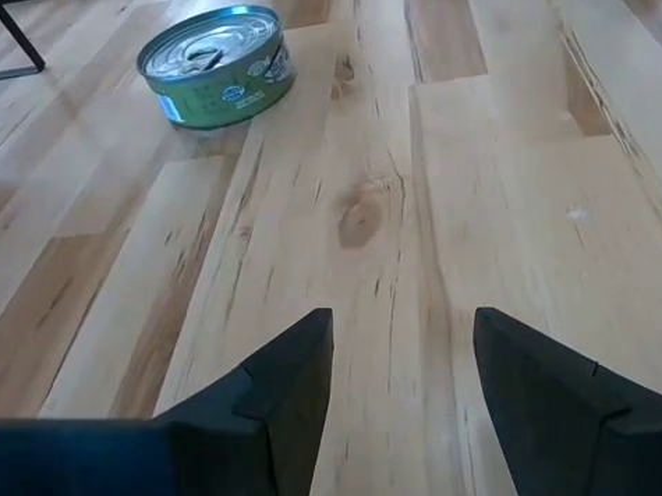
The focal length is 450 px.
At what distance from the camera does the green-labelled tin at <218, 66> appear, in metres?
0.241 m from the camera.
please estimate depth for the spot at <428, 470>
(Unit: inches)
4.7 in from the camera.
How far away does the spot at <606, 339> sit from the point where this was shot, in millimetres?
Around 129 mm.
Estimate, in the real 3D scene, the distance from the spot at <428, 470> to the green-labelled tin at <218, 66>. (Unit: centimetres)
21.5 cm or so.
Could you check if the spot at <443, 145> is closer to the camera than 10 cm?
No.
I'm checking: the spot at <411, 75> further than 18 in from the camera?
No.
